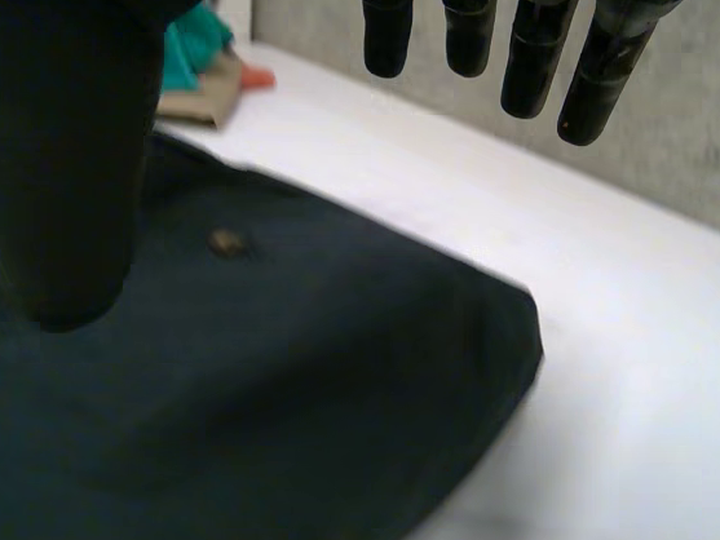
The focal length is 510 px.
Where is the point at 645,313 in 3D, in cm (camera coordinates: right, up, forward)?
(21.6, -3.3, 38.2)

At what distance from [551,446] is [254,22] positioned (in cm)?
92.2

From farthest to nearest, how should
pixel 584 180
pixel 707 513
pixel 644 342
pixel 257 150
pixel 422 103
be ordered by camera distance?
pixel 422 103 > pixel 584 180 > pixel 257 150 > pixel 644 342 > pixel 707 513

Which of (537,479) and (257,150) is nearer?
(537,479)

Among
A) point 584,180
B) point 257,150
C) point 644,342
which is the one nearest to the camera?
point 644,342

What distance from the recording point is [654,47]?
0.543 metres

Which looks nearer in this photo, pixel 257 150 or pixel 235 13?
pixel 257 150

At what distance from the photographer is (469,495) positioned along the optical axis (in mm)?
231

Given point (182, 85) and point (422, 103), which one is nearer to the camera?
point (182, 85)

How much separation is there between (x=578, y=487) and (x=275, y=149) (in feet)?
1.323

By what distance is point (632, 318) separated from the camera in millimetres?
371

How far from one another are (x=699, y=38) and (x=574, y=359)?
0.418 metres

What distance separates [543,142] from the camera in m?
0.662

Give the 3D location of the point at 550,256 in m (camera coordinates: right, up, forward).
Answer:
(0.161, 0.012, 0.430)

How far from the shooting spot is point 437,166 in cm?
56.2

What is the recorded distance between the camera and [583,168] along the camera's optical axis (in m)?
0.639

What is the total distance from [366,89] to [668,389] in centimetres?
62.7

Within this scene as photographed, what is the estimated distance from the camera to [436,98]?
74.4cm

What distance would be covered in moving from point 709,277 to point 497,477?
344 mm

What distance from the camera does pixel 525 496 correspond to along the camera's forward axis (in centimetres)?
23.5

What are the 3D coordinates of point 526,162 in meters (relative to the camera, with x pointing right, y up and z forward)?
(0.212, 0.137, 0.640)

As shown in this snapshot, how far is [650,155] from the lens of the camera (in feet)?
1.914

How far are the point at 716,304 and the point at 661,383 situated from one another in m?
0.151
